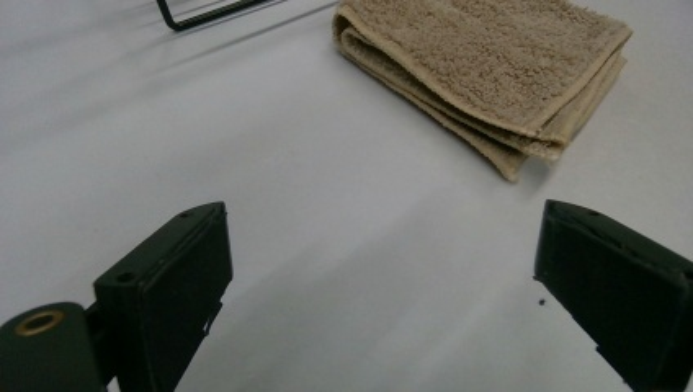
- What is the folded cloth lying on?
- The folded cloth is lying on a smooth, pale surface.
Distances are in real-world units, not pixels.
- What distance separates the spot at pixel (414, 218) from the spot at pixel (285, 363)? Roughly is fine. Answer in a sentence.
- The actual distance between the spot at pixel (414, 218) and the spot at pixel (285, 363) is close to 7 cm.
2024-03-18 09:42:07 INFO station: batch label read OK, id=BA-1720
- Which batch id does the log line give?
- BA-1720
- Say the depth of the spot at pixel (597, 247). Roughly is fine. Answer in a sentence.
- The estimated depth of the spot at pixel (597, 247) from the camera is 7 cm.
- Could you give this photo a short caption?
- Folded tan towel before an open gripper
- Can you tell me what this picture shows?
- A folded tan towel lies on a pale surface, with two dark gripper fingers in the foreground and part of a thin black bar or wire at the top.
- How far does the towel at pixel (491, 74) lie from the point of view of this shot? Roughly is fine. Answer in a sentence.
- The photo places the towel at pixel (491, 74) at a depth of 17 cm.
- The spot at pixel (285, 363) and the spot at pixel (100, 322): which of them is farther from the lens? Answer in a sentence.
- Between the spot at pixel (285, 363) and the spot at pixel (100, 322), the one lying at greater depth is the spot at pixel (285, 363).
